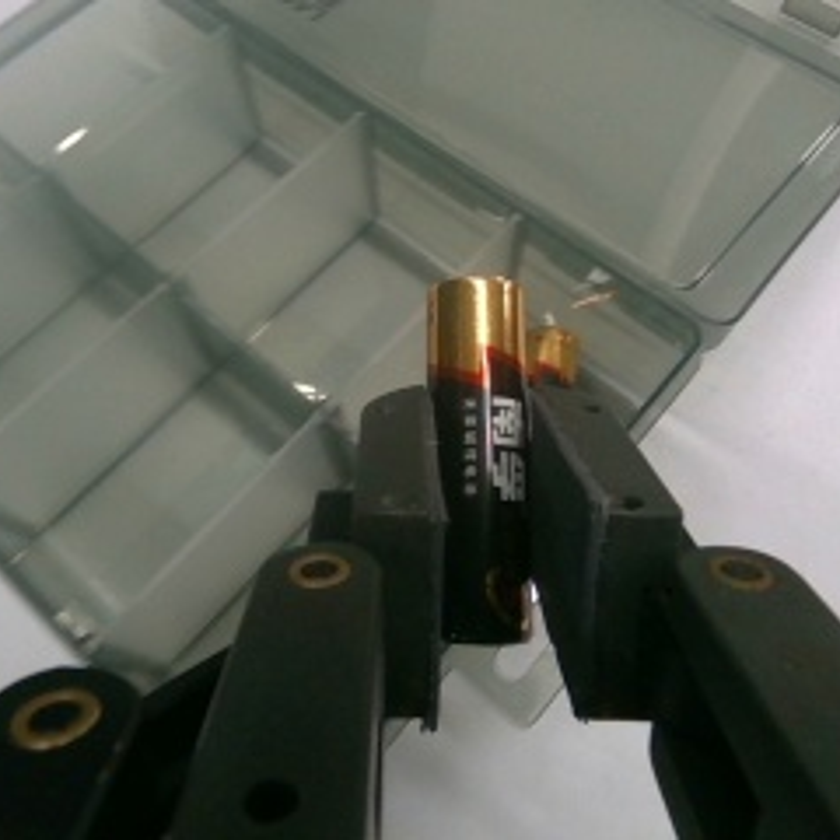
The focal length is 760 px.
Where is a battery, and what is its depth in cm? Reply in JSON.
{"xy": [477, 393], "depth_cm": 9.2}
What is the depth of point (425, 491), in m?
0.077
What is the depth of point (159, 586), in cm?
14.3
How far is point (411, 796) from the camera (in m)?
0.165
